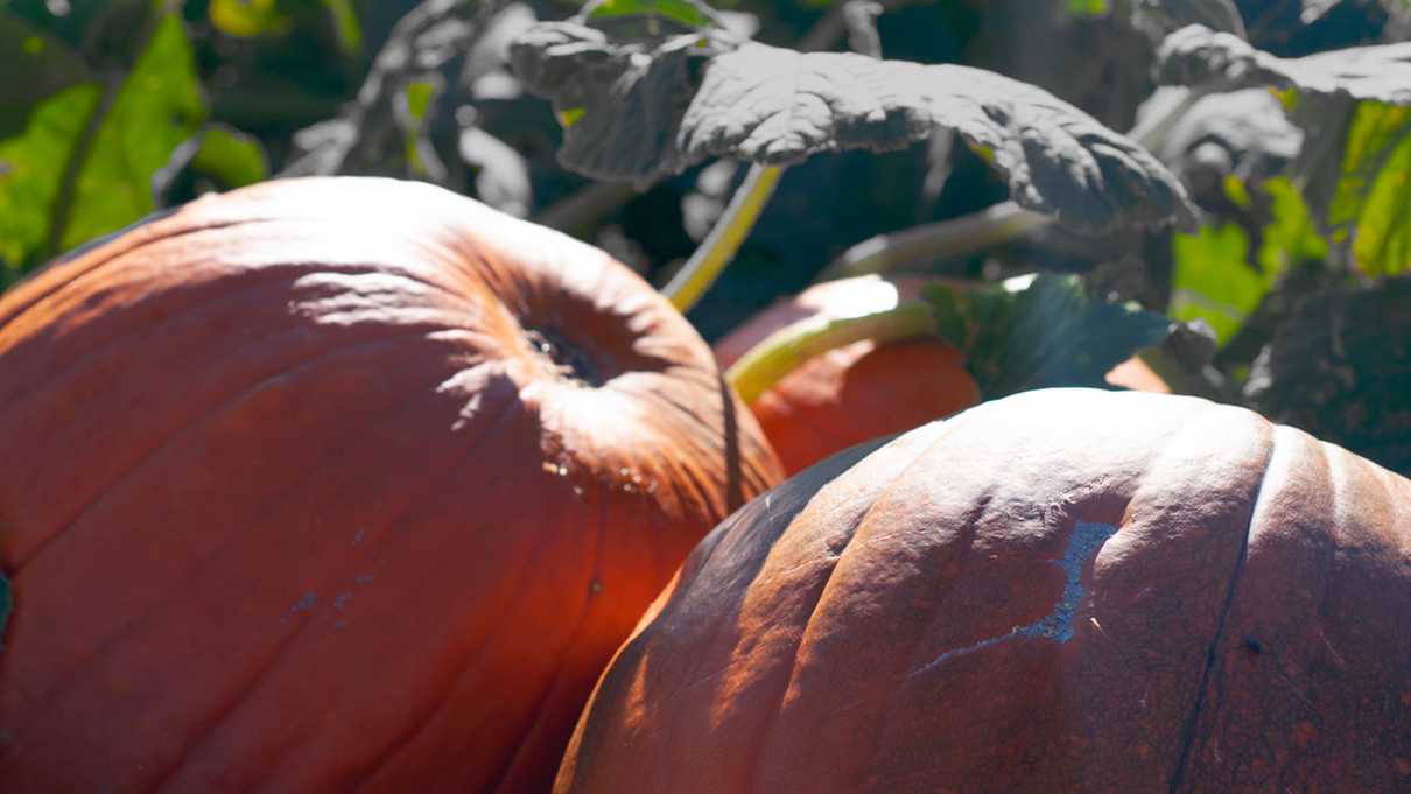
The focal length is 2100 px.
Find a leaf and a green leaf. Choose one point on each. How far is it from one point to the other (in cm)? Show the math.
Leaf: at (827, 113), depth ≈ 78.6 cm
Green leaf: at (1041, 334), depth ≈ 93.0 cm
Gap across the image ≈ 13.0 cm
Depth gap = 93.0 - 78.6 = 14.4 cm
Straight-line distance = √(gap across the image² + depth gap²) = √(13.0² + 14.4²) = 19.4 cm
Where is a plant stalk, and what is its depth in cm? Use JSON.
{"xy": [980, 222], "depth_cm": 113.5}
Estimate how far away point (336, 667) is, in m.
0.76
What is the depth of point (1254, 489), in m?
0.68
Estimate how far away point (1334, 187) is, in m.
0.98
